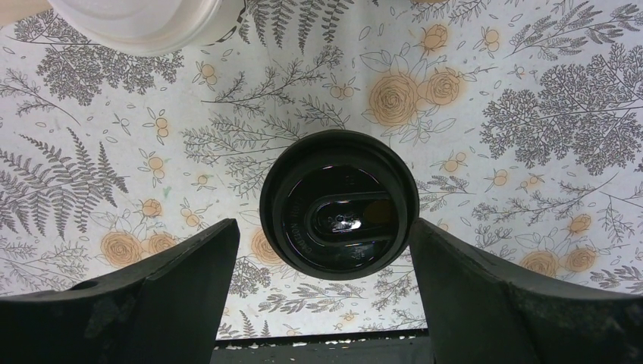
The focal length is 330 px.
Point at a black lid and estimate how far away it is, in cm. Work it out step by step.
Pixel: (340, 204)
Edge pixels: (310, 275), (366, 135)
Apparent size = √((366 − 310)² + (275 − 135)²) = 151 px
Actual size ≈ 8.0 cm
Depth = focal length × actual size / apparent size = 330 × 8.0 / 151 = 17.5 cm
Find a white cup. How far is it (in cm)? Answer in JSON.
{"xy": [148, 28], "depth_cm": 14.7}
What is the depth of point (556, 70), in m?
0.264
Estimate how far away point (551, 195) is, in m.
0.298
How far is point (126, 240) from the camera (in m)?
0.314
